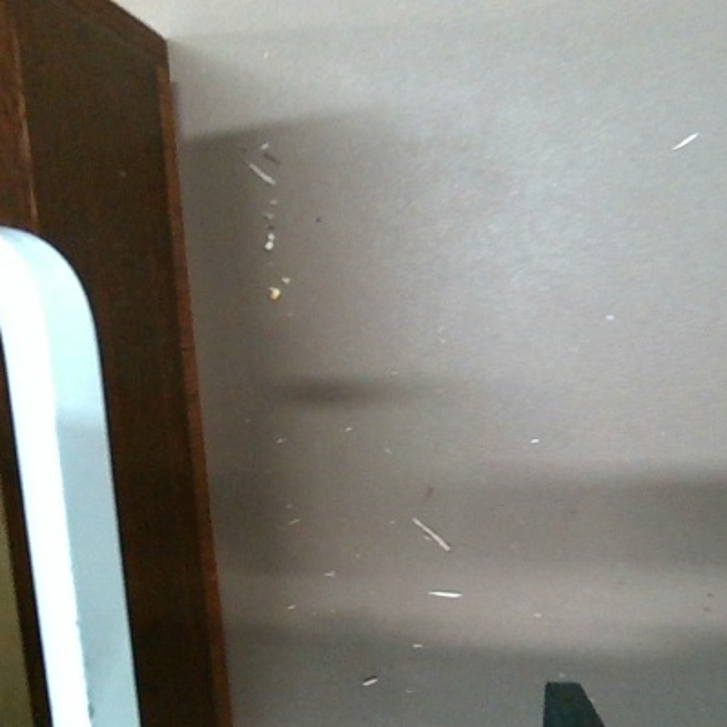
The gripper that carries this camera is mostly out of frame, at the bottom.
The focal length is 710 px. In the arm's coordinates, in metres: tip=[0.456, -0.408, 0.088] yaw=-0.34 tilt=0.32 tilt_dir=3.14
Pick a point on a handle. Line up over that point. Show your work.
Handle: at (31, 286)
Where the gripper would land: (430, 566)
Error right in the image ≈ -0.032 m
Error up in the image ≈ 0.097 m
Image right, in the arm's axes = (cos(yaw), sin(yaw)) = (cos(-0.34), sin(-0.34)) = (0.943, -0.333)
Image up, in the arm's axes = (-sin(yaw), cos(yaw)) = (0.333, 0.943)
Move = error right × image right + error up × image up = -0.032 × (0.943, -0.333) + 0.097 × (0.333, 0.943) = (0.002, 0.102) m
Target = tip + move = (0.456, -0.408) + (0.002, 0.102) = (0.458, -0.306) m
Distance to move = √(0.002² + 0.102²) = 0.102 m
Already lined up (within 0.02 m)? 0.102 ≥ 0.02, so no
